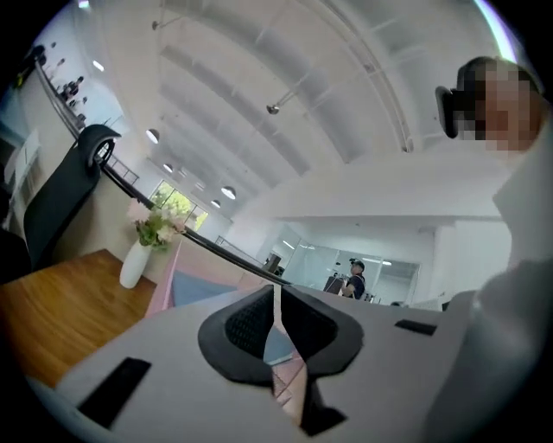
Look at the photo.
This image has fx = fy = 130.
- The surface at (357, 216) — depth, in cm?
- Somewhere near 175.4 cm.
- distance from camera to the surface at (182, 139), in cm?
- The depth is 387.4 cm.
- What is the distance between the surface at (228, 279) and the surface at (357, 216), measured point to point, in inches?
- About 75.6 in.
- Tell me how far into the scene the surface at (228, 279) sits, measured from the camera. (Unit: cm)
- About 38.4 cm.
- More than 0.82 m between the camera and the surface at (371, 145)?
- yes
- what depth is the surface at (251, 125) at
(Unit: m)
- 2.840 m, roughly.
